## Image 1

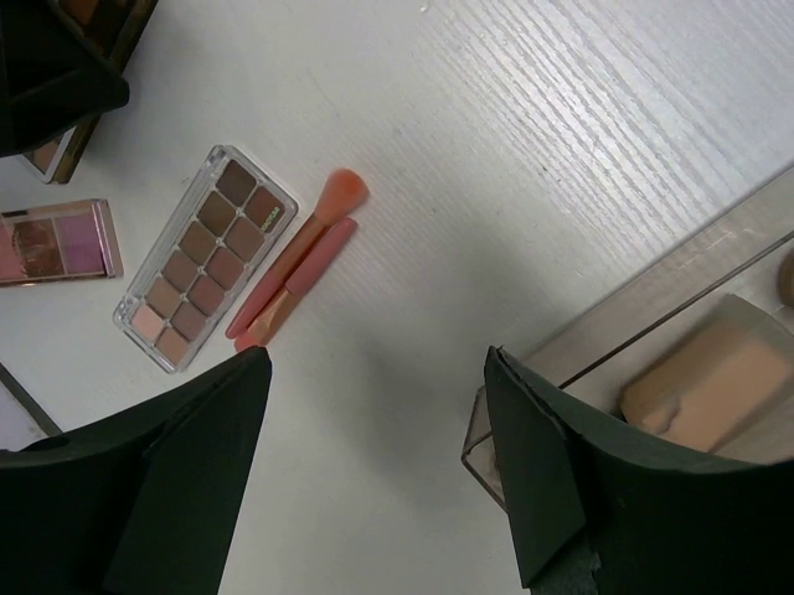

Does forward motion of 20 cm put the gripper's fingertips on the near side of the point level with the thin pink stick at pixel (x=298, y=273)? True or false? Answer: false
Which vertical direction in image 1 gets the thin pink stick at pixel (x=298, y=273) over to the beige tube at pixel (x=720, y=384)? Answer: down
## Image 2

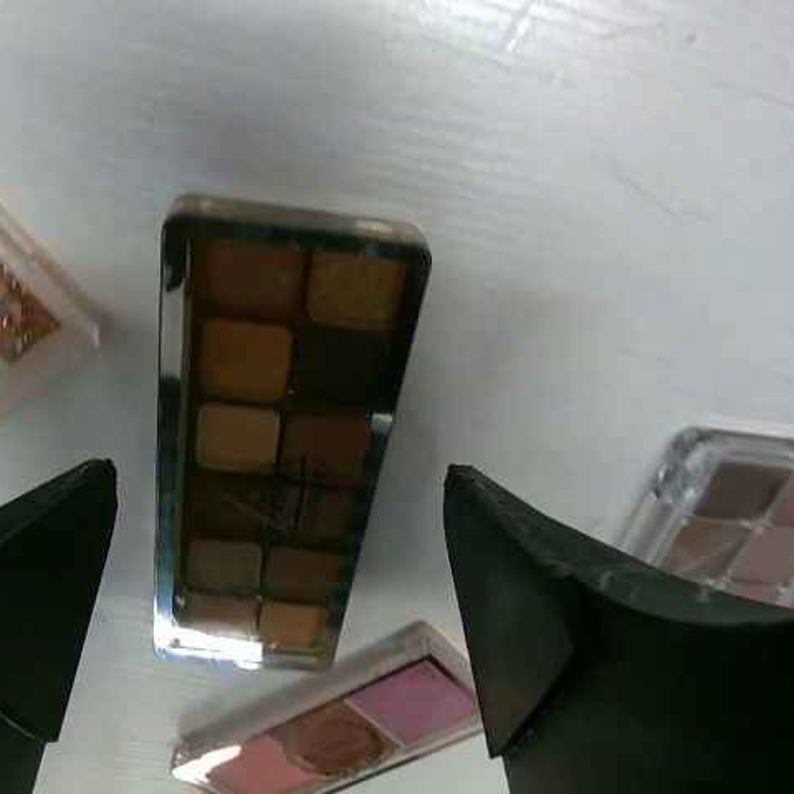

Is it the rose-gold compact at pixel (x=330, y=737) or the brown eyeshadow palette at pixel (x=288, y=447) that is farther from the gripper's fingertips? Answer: the rose-gold compact
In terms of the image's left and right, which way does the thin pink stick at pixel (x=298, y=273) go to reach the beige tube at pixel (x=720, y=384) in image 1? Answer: right
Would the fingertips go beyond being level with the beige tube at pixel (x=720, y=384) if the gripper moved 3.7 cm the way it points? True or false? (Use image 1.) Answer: true
